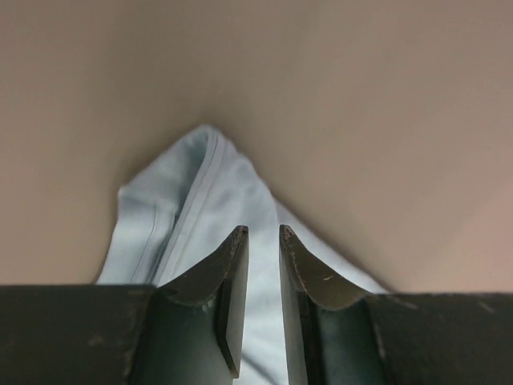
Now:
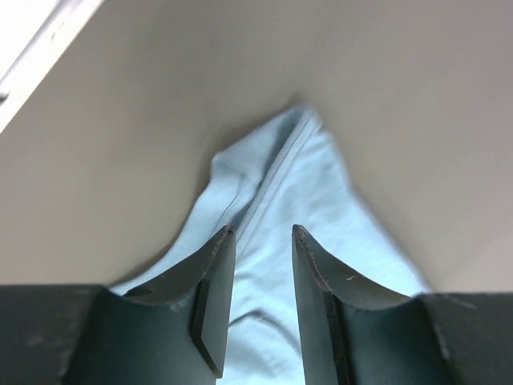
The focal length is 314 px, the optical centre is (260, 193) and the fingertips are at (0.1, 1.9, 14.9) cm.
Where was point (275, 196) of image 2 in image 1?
[197, 224]
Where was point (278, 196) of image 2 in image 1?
[200, 224]
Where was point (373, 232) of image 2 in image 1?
[316, 247]
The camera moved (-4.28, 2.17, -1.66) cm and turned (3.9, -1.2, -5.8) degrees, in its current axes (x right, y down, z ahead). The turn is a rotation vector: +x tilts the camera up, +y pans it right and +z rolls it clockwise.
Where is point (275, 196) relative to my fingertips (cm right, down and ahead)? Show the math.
Match in image 1: (197, 224)
Lens distortion: small
Corrected for the turn = (197, 224) rotated by (-3.9, 1.2, 5.8) degrees = (199, 239)
Parallax in x = 199 − 275 = -76 px
Pixels from centre = 199 − 260 = -61 px
Depth = (focal length × move right − pixels from centre × move ahead) ÷ parallax = (314 × (-4.28) − (-61) × (-1.66)) ÷ (-76) = (-1343.92 − 101.26) ÷ (-76) = -1445.18 ÷ (-76) = 19.0 cm
Right of the camera = (x − centre x) × depth ÷ focal length = (275 − 260) × 19.0 ÷ 314 = 0.9 cm
Down from the camera = (y − centre y) × depth ÷ focal length = (196 − 193) × 19.0 ÷ 314 = 0.2 cm
Offset = (right, down, depth) − fingertips = (0.9, 0.2, 19.0) − (0.1, 1.9, 14.9) = (0.8, -1.7, 4.1) cm
Between the fingers? no
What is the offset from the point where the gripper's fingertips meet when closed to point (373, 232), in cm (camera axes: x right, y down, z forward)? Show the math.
Match in image 1: (316, 247)
Lens distortion: small
Corrected for the turn = (316, 247) rotated by (-3.9, 1.2, 5.8) degrees = (317, 275)
Parallax in x = 317 − 373 = -56 px
Pixels from centre = 317 − 260 = 57 px
Depth = (focal length × move right − pixels from centre × move ahead) ÷ parallax = (314 × (-4.28) − 57 × (-1.66)) ÷ (-56) = (-1343.92 − (-94.62)) ÷ (-56) = -1249.3 ÷ (-56) = 22.3 cm
Right of the camera = (x − centre x) × depth ÷ focal length = (373 − 260) × 22.3 ÷ 314 = 8.0 cm
Down from the camera = (y − centre y) × depth ÷ focal length = (232 − 193) × 22.3 ÷ 314 = 2.8 cm
Offset = (right, down, depth) − fingertips = (8.0, 2.8, 22.3) − (0.1, 1.9, 14.9) = (7.9, 0.9, 7.4) cm
Between the fingers? no
